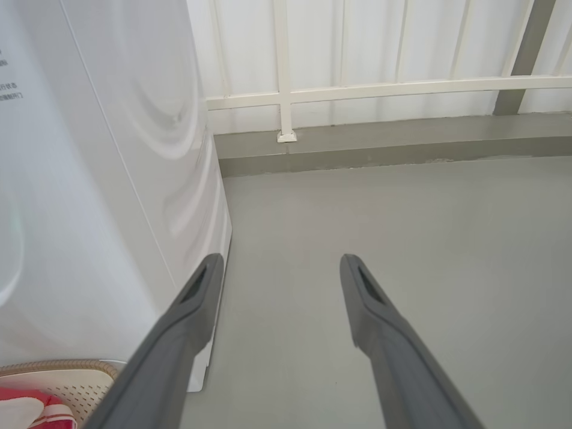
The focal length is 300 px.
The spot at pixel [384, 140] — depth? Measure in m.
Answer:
1.000 m
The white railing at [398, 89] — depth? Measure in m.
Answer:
0.941 m
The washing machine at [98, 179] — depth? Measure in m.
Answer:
0.219 m
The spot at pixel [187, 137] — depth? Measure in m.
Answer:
0.429 m
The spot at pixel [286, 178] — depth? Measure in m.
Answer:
0.966 m
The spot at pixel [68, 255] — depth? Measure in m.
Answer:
0.254 m
